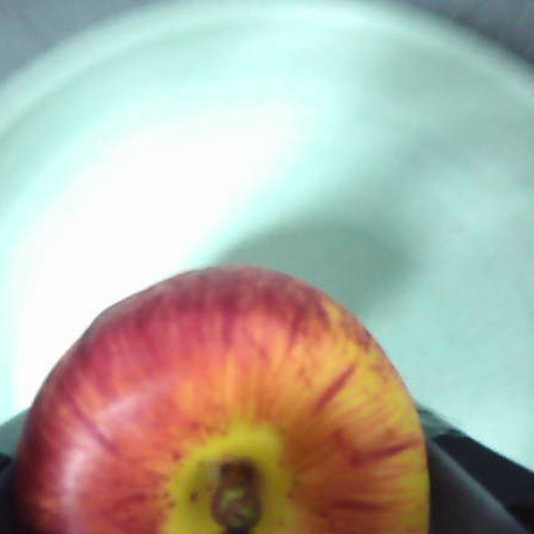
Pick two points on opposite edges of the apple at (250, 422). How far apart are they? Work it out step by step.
Physical size ~ 6.8 cm
Edge pixels: (27, 422), (418, 422)
Size in pixels = 418 - 27 = 391 px
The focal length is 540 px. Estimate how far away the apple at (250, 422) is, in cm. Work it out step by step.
Distance = focal length * physical size / size in pixels = 540 * 6.8 / 391 = 9.4 cm
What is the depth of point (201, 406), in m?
0.087
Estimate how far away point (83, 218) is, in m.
0.147
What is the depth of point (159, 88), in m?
0.135
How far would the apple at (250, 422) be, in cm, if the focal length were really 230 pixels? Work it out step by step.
Distance = focal length * physical size / size in pixels = 230 * 6.8 / 391 = 4.0 cm
